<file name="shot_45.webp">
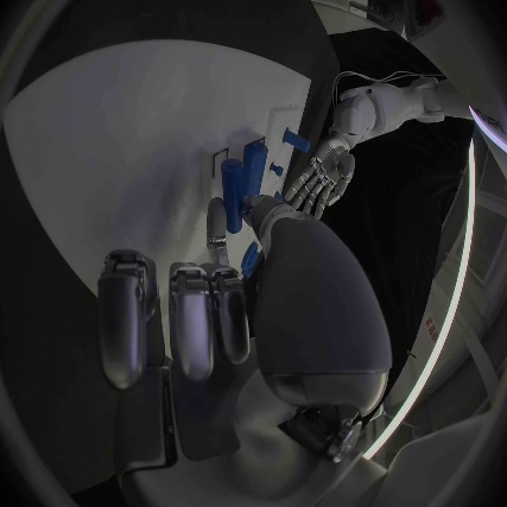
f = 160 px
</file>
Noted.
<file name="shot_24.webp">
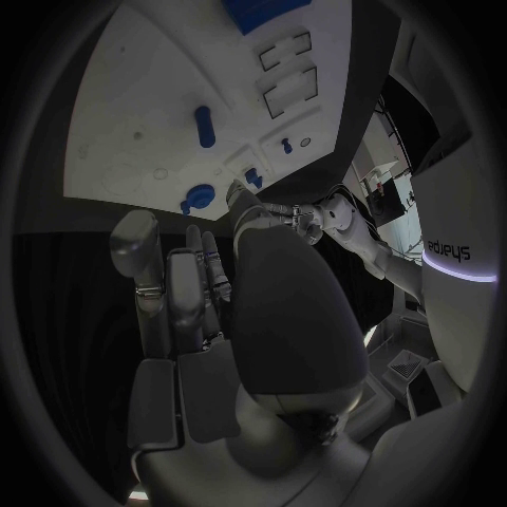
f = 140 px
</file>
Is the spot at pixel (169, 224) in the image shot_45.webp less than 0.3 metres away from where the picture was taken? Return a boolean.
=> true
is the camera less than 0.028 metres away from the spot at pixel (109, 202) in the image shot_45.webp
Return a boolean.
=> false
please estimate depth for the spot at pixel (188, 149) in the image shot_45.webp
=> approx. 0.10 metres
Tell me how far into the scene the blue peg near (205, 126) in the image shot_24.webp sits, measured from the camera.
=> approx. 0.11 metres
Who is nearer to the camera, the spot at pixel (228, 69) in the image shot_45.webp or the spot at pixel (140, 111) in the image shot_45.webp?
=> the spot at pixel (140, 111) in the image shot_45.webp
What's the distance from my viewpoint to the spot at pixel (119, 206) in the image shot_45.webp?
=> approx. 0.07 metres
